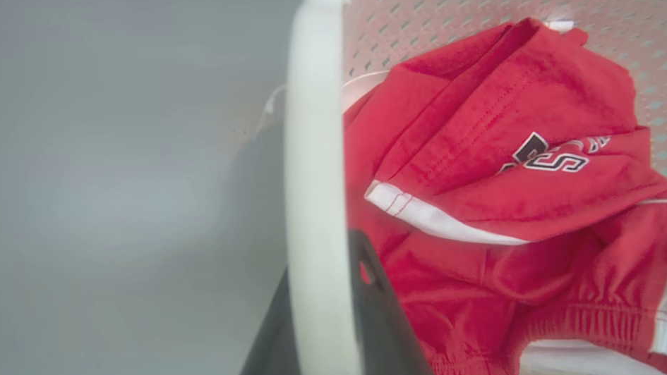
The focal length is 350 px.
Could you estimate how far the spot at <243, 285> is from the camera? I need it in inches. Its depth is about 8.8 inches.
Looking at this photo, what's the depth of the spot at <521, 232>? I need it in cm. It's about 13.3 centimeters away.
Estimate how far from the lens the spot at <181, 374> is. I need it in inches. About 8.5 inches.
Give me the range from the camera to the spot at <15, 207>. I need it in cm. Looks like 19.0 centimeters.
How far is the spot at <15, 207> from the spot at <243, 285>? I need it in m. That's roughly 0.134 meters.
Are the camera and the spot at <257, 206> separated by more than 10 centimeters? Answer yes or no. yes
